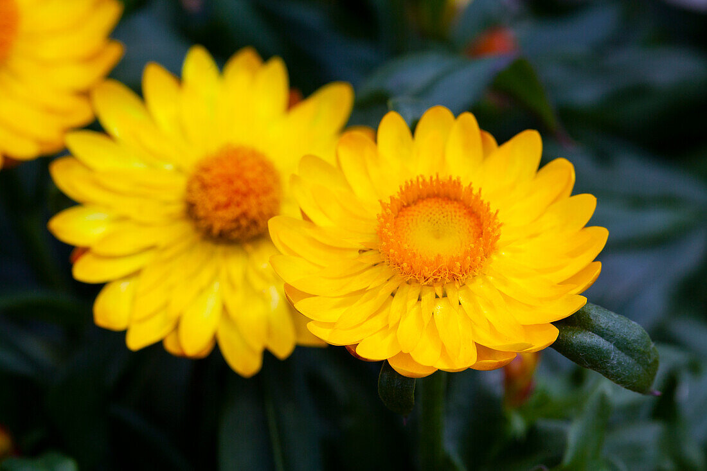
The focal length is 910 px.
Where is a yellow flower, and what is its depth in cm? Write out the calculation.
Pixel: (436, 245)
Opposite edges: (275, 243), (603, 245)
Apparent size = √((603 - 275)² + (245 - 243)²) = 328 px
Actual size ≈ 5.2 cm
Depth = focal length · actual size / apparent size = 910 · 5.2 / 328 = 14.4 cm
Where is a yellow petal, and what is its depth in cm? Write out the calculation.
Pixel: (100, 151)
Opposite edges: (66, 139), (145, 167)
Apparent size = √((145 - 66)² + (167 - 139)²) = 84 px
Actual size ≈ 1.6 cm
Depth = focal length · actual size / apparent size = 910 · 1.6 / 84 = 17.3 cm
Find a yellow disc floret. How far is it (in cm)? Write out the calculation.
Pixel: (437, 231)
Opposite edges: (377, 230), (497, 232)
Apparent size = √((497 - 377)² + (232 - 230)²) = 120 px
Actual size ≈ 2.0 cm
Depth = focal length · actual size / apparent size = 910 · 2.0 / 120 = 15.2 cm
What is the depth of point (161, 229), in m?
0.168
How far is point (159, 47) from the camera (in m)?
0.229
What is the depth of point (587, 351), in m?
0.137
